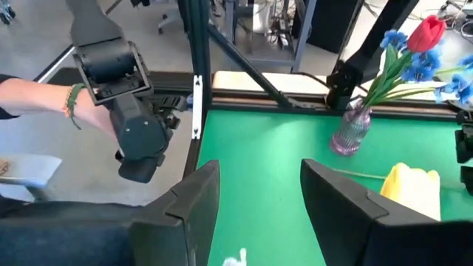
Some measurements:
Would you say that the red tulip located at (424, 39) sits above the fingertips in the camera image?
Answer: yes
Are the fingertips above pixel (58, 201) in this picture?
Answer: yes
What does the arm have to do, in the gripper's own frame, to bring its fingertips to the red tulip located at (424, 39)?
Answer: right 23.8cm, up 6.0cm and forward 23.9cm
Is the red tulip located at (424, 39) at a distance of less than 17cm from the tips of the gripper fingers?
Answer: no
